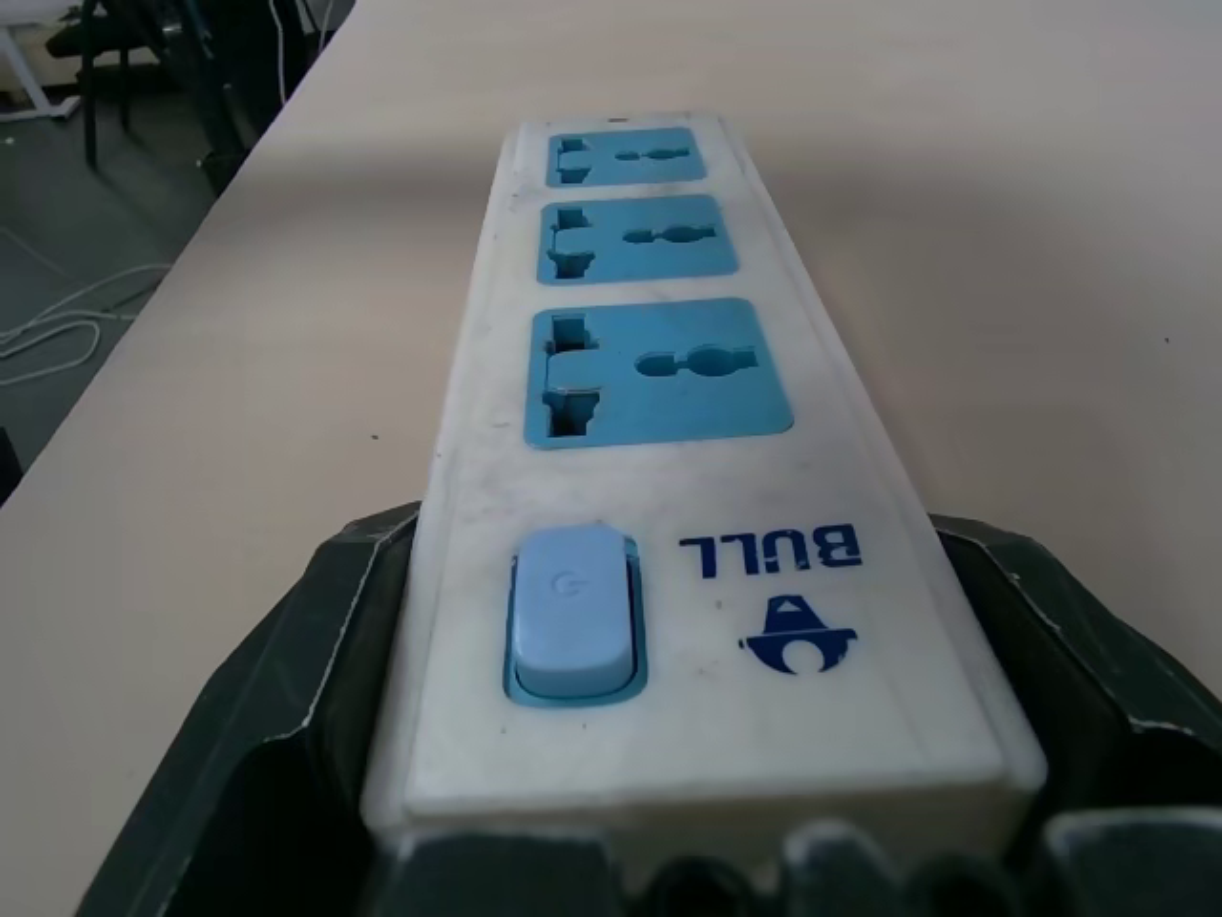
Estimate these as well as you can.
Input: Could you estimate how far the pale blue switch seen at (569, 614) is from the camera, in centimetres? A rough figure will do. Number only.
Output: 7
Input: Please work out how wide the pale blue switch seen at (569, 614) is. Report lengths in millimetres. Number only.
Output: 11
